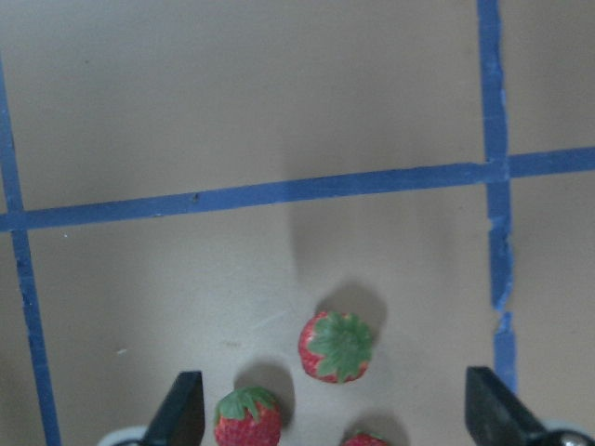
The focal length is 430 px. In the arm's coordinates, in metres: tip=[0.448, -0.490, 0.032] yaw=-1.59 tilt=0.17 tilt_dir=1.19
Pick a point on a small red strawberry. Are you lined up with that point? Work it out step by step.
Small red strawberry: pixel (336, 339)
Going straight down, the gripper lands at: (335, 361)
Offset right in the picture ≈ 0.000 m
Offset up in the picture ≈ 0.008 m
Picture right, in the arm's axes = (cos(yaw), sin(yaw)) = (cos(-1.59), sin(-1.59)) = (-0.019, -1.000)
Picture up, in the arm's axes = (-sin(yaw), cos(yaw)) = (1.000, -0.019)
Move = offset right × picture right + offset up × picture up = 0.000 × (-0.019, -1.000) + 0.008 × (1.000, -0.019) = (0.008, 0.000) m
New position = tip + move = (0.448, -0.490) + (0.008, 0.000) = (0.456, -0.490) m
Distance to move = √(0.008² + 0.000²) = 0.008 m
Lined up (within 0.02 m)? 0.008 < 0.02, so yes
